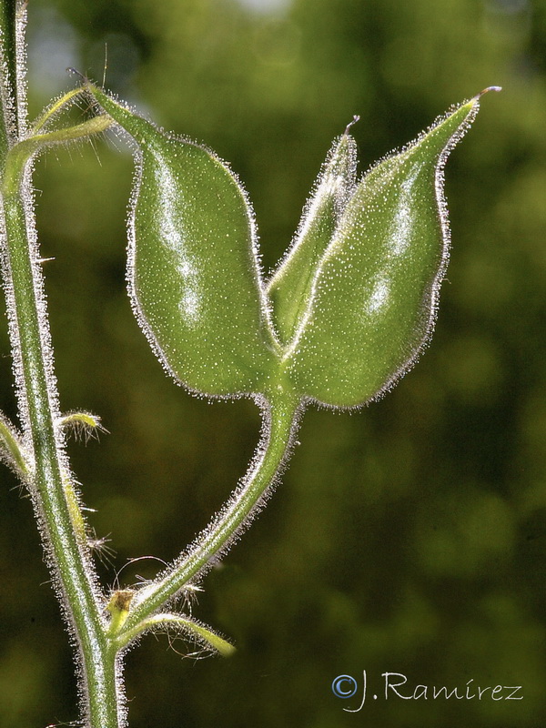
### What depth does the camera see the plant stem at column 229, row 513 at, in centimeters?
6.2 centimeters

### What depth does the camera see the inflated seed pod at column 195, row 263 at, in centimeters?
6.0 centimeters

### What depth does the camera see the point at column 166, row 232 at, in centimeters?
6.0 centimeters

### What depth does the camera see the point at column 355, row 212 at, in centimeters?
6.1 centimeters

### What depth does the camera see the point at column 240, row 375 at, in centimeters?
6.3 centimeters

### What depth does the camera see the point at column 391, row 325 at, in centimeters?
6.2 centimeters

